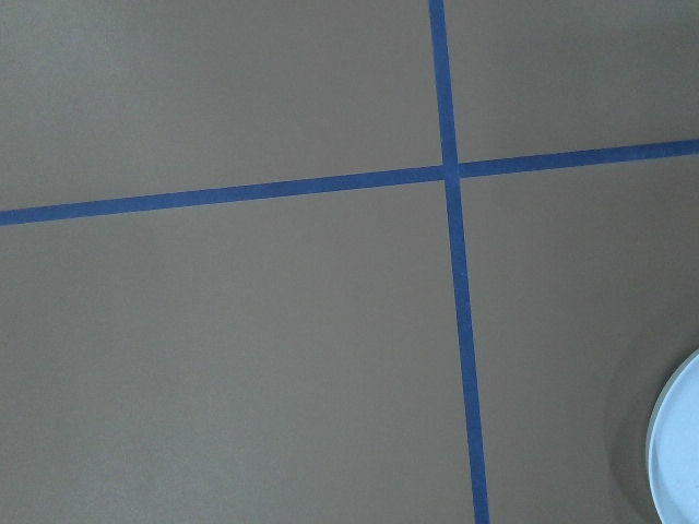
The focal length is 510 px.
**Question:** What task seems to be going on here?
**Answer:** Unclear, perhaps approaching the round object

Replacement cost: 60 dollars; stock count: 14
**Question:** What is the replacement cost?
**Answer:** 60 dollars

**Question:** In this picture, how far from the camera is the plate near (683, 460)? Give it in cm. Just the number.
**Answer:** 33.3

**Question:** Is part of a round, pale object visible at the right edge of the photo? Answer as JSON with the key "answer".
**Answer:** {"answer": "yes"}

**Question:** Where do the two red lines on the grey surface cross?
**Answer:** The lines that cross on the grey surface are blue, not red, and they meet in the upper right part of the photo.

**Question:** How much distance separates the camera from the point at (226, 451)? Give it in cm. Just the number.
**Answer:** 34.8

**Question:** Please report the distance between the lens and the point at (108, 408). Give it in cm. Just the number.
**Answer:** 35.0

